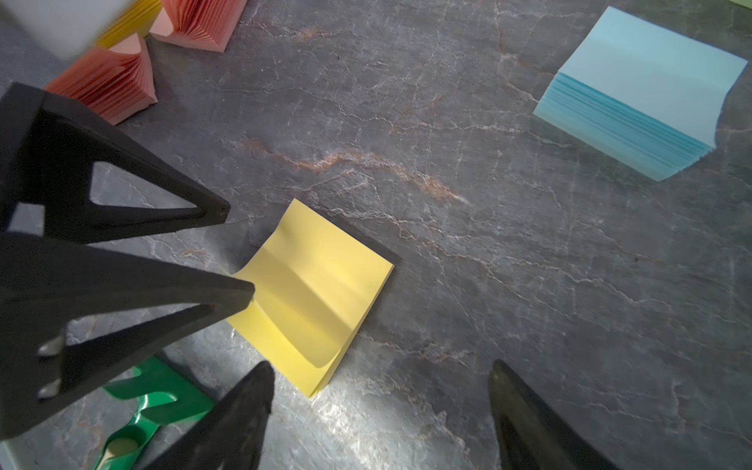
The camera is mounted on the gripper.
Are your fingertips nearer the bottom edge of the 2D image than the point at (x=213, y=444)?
No
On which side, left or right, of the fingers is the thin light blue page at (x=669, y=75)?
Right
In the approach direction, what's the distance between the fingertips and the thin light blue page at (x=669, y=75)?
10.5 centimeters
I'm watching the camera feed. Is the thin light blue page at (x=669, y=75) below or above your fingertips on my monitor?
Above
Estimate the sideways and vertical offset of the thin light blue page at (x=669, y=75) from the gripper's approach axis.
Right 16.2 centimeters, then up 9.4 centimeters
